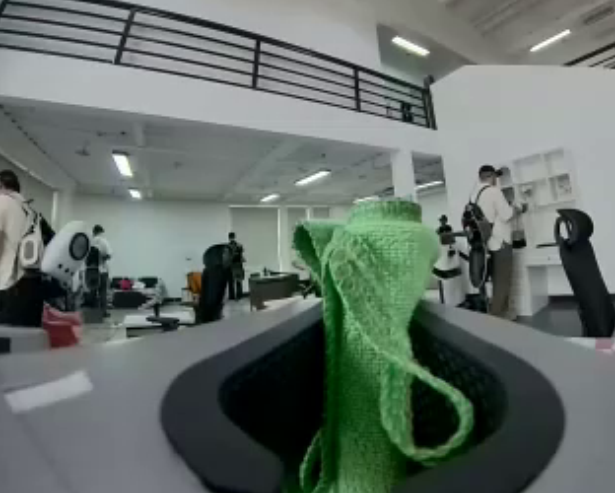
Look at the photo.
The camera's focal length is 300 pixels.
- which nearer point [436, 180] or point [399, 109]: Point [399, 109].
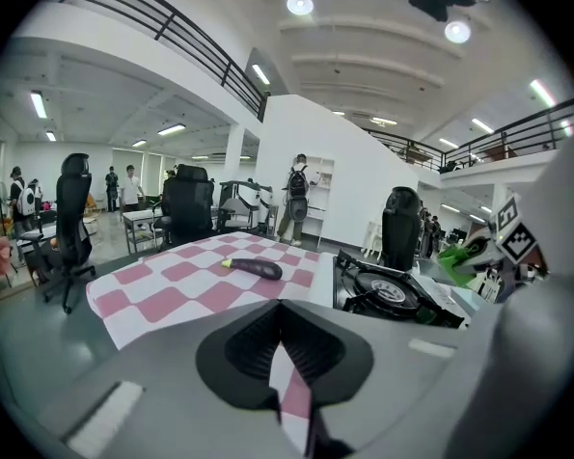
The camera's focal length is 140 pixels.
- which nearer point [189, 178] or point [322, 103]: Point [189, 178].
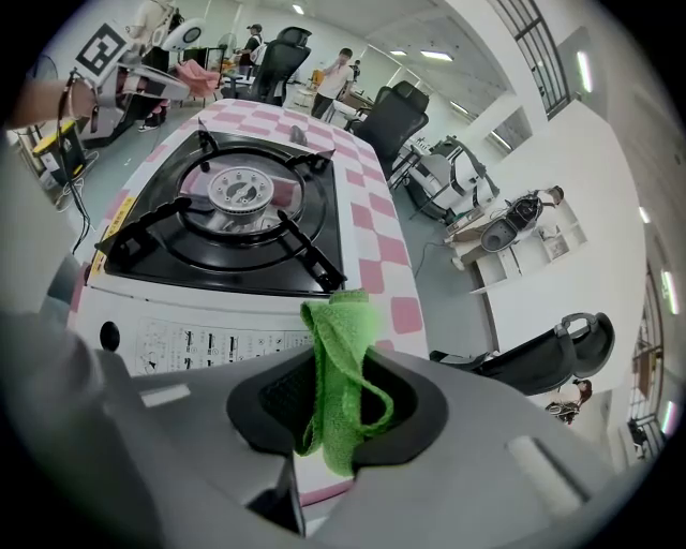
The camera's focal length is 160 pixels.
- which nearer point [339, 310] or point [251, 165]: Point [339, 310].
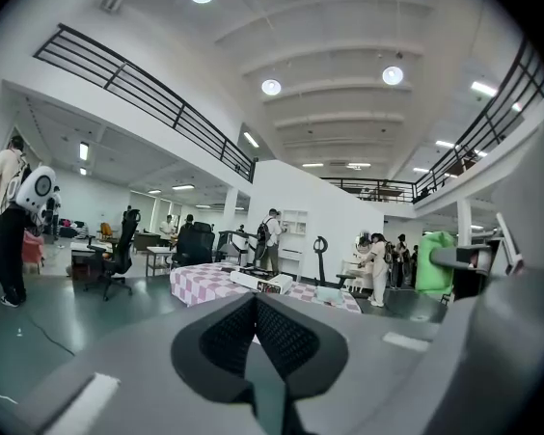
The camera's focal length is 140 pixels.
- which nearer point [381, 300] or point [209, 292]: Point [209, 292].
